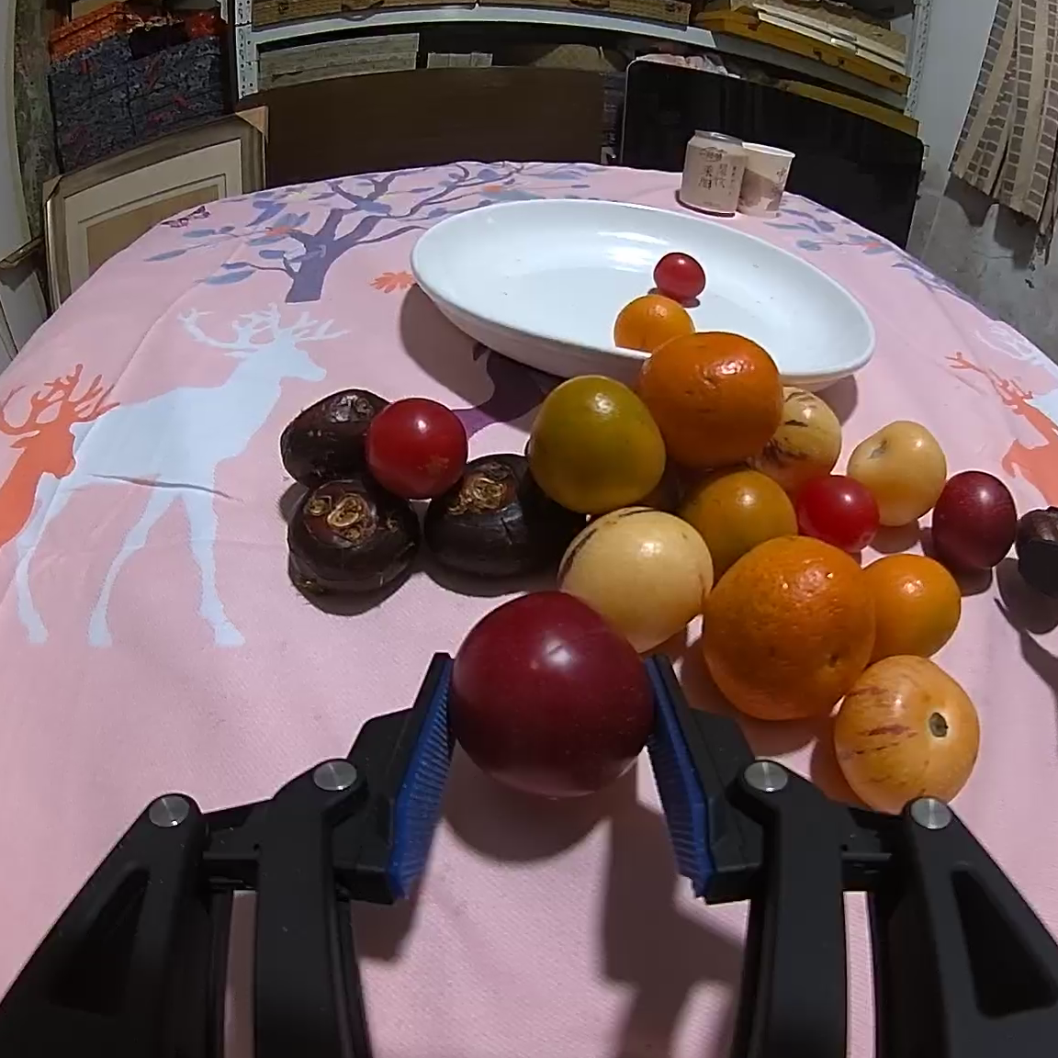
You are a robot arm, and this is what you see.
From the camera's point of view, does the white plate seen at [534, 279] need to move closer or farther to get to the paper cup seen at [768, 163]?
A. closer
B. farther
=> B.
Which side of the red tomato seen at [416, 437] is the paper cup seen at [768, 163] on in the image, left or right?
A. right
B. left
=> A.
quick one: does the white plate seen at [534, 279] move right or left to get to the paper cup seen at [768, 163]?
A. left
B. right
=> B.
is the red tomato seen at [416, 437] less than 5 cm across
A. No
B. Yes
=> B.
